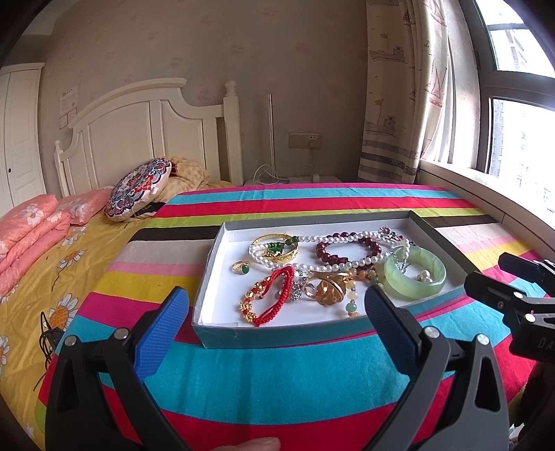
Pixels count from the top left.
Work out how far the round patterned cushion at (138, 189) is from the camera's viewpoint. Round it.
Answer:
71 cm
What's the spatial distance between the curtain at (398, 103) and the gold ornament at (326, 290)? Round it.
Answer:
91 cm
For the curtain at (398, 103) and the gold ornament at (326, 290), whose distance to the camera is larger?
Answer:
the curtain
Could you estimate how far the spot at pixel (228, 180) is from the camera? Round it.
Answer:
115 cm
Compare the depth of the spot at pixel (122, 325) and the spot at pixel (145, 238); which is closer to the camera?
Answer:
the spot at pixel (122, 325)
